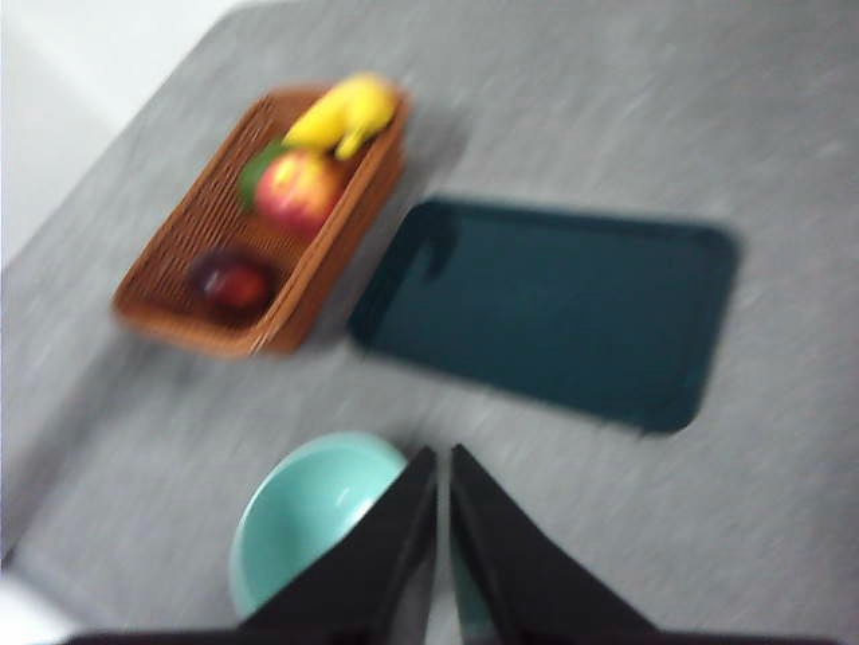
the teal bowl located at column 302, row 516 in-plane fingertip correction = Left: 89 millimeters, down: 188 millimeters.
forward distance from fingertips along the gripper's axis to the teal bowl = 216 millimeters.
the dark tray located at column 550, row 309 from gripper fingertips = 321 millimeters.
the plum offset left or right of the jaws = Left: 172 millimeters.
